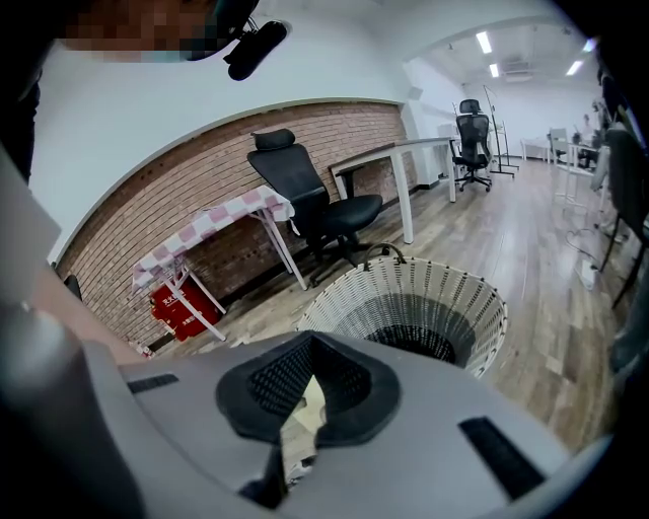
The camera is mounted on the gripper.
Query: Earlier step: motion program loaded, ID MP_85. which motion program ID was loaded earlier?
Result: MP_85
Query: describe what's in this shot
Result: A wide-angle view from a grey gripper of a wood-floored room with a woven basket, a small checked-top table, desks and office chairs along a brick wall.
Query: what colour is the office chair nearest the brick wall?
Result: It's black.
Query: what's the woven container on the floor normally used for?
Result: holding laundry or other items
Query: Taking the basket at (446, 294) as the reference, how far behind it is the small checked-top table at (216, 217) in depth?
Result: approximately 29.3 cm
